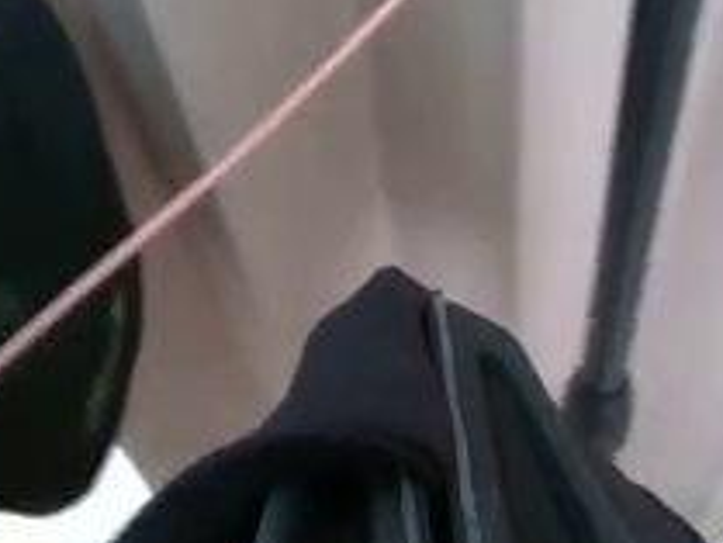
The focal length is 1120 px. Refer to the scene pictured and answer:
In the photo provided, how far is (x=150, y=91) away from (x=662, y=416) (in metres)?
0.623

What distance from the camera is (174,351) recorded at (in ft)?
3.289

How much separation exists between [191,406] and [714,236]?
503mm

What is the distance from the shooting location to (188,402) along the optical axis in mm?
1065

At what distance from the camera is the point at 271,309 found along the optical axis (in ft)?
2.921

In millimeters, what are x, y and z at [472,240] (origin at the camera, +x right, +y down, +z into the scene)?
(81, -21, 830)

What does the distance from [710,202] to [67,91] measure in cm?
46.1

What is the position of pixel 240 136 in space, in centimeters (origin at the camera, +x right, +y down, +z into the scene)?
(-7.9, -8.6, 74.0)

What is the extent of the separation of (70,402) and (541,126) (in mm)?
342

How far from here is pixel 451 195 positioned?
802 mm

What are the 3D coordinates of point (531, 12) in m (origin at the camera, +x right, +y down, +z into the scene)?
(0.092, -0.139, 0.627)

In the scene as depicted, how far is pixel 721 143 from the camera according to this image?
0.784 m

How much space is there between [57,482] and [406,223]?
1.065ft

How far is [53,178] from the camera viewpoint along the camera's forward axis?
677 millimetres

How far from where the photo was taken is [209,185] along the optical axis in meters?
0.758

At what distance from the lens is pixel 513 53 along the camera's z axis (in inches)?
25.78

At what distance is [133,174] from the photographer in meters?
0.774

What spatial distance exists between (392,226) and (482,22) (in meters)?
0.255
